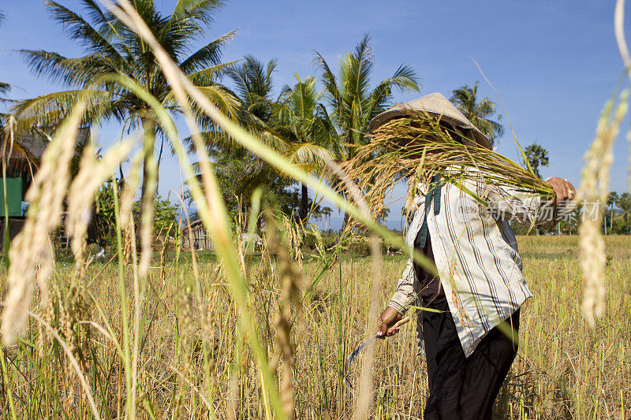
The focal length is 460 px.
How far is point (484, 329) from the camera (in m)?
1.546
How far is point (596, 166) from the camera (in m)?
0.523
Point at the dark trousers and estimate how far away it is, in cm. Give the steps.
Location: (464, 372)
Edges: (446, 304), (457, 418)
Apparent span = √((457 − 446)² + (418 − 304)²) = 115 px
True span ≈ 39.7 cm
Distance from the camera = focal length × true span ÷ apparent span = 460 × 39.7 ÷ 115 = 158.8 cm
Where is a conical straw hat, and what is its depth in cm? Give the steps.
Location: (436, 109)
Edges: (376, 116), (488, 138)
Apparent span = √((488 − 376)² + (138 − 116)²) = 114 px
True span ≈ 40.7 cm
Distance from the camera = focal length × true span ÷ apparent span = 460 × 40.7 ÷ 114 = 164.2 cm
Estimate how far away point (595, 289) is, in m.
0.540
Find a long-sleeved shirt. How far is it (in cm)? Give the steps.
Location: (474, 257)
Edges: (420, 350), (498, 187)
Apparent span = √((498 − 420)² + (350 − 187)²) = 181 px
True span ≈ 62.5 cm
Distance from the camera = focal length × true span ÷ apparent span = 460 × 62.5 ÷ 181 = 158.8 cm
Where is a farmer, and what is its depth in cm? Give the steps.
Location: (465, 277)
Edges: (442, 95), (465, 417)
Apparent span = √((465 − 442)² + (417 − 95)²) = 323 px
True span ≈ 112.8 cm
Distance from the camera = focal length × true span ÷ apparent span = 460 × 112.8 ÷ 323 = 160.6 cm
